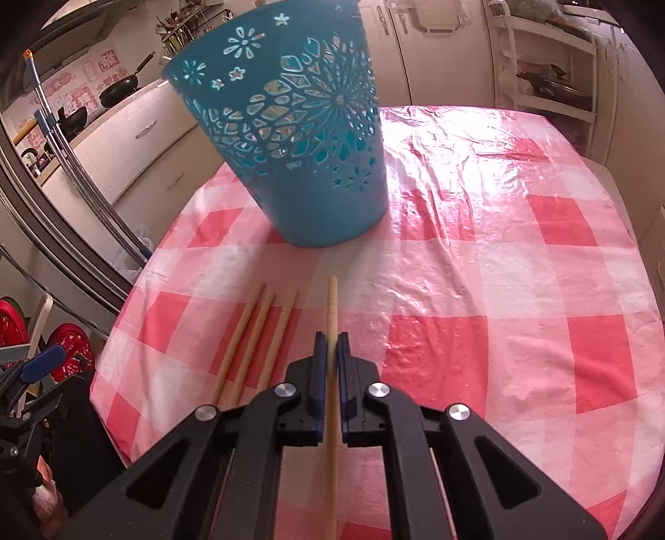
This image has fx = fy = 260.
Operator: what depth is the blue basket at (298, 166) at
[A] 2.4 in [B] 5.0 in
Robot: [B] 5.0 in
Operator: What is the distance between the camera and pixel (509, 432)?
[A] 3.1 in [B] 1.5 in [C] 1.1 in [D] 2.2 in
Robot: [A] 3.1 in
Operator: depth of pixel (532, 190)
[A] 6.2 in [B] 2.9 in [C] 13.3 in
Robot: [A] 6.2 in
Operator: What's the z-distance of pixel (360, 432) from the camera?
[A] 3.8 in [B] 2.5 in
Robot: [B] 2.5 in
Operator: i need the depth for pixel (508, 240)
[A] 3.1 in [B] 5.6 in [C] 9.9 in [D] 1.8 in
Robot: [B] 5.6 in
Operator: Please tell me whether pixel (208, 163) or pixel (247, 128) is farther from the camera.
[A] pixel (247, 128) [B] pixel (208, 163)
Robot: [B] pixel (208, 163)
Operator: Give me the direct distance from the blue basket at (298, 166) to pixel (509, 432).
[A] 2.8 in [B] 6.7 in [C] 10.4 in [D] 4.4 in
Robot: [B] 6.7 in
